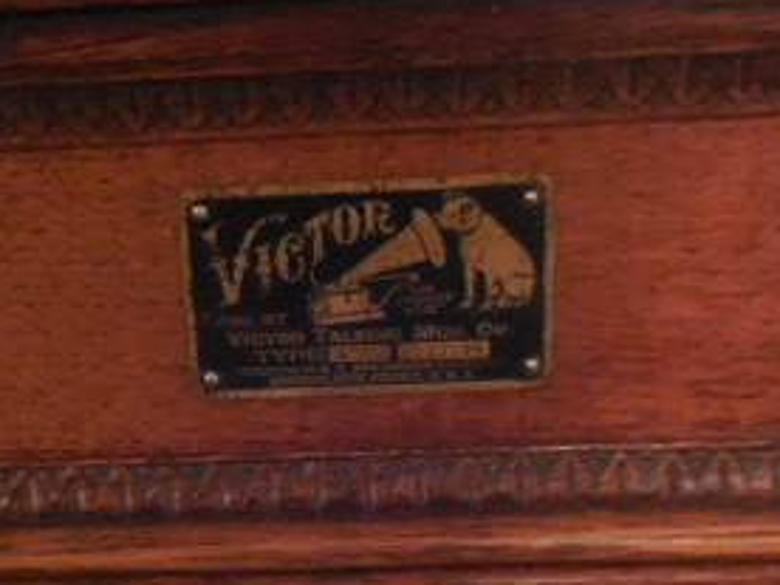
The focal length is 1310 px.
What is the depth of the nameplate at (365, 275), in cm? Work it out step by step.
Edge pixels: (187, 298), (550, 279)
Actual size ~ 9.5 cm
Size in pixels = sqrt((550 - 187)**2 + (298 - 279)**2) = 363 px
Depth = focal length * actual size / size in pixels = 1310 * 9.5 / 363 = 34.3 cm
